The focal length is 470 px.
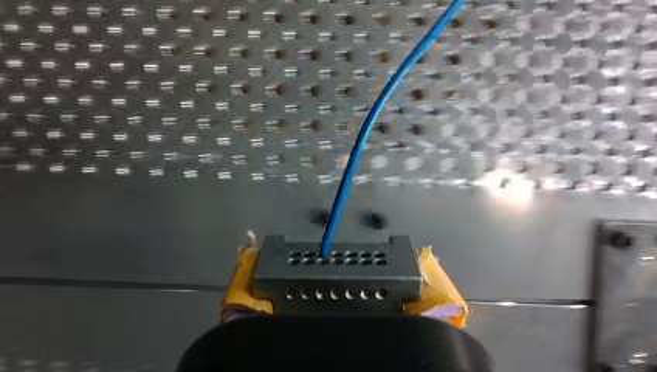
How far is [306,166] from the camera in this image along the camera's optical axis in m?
0.27

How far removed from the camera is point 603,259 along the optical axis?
270 millimetres

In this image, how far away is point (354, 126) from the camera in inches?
10.58

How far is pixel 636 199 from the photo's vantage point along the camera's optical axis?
0.27m

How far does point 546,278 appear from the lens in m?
0.28

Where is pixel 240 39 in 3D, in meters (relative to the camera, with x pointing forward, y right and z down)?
(0.265, -0.051, -0.090)

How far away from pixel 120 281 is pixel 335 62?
7.19 inches

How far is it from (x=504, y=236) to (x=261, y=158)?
0.490ft

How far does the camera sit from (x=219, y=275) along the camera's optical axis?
281mm

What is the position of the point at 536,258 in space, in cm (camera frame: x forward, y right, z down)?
(27.5, 12.1, 3.5)

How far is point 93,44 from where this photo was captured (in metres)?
0.27

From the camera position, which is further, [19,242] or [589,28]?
[19,242]

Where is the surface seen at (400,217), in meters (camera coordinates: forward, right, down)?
(0.274, 0.041, 0.011)

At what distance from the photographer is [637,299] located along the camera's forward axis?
0.27m

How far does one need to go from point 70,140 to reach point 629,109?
32.1 centimetres

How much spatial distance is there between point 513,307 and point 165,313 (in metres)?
0.21

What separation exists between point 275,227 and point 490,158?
0.13 metres

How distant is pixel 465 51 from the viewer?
263 mm

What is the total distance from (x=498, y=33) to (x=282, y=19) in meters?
0.12
